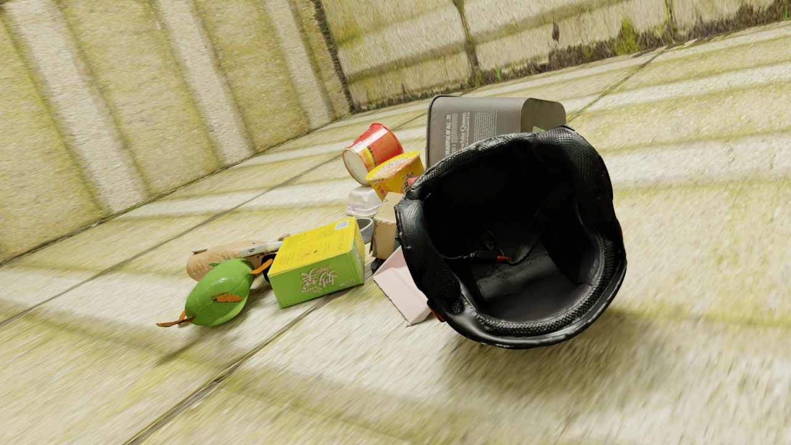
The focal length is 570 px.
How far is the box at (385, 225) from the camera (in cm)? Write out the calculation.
Endpoints: (390, 191), (383, 259)
Real size ≈ 12.9 cm
Size in pixels = √((390 − 383)² + (259 − 191)²) = 68 px
Depth = focal length × real size ÷ size in pixels = 570 × 12.9 ÷ 68 = 108.1 cm
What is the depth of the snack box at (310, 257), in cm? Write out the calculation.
Endpoints: (268, 277), (365, 246)
Real size ≈ 19.1 cm
Size in pixels = √((365 − 268)² + (277 − 246)²) = 102 px
Depth = focal length × real size ÷ size in pixels = 570 × 19.1 ÷ 102 = 106.7 cm
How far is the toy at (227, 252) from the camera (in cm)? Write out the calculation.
Endpoints: (186, 271), (265, 254)
Real size ≈ 17.3 cm
Size in pixels = √((265 − 186)² + (271 − 254)²) = 81 px
Depth = focal length × real size ÷ size in pixels = 570 × 17.3 ÷ 81 = 121.7 cm
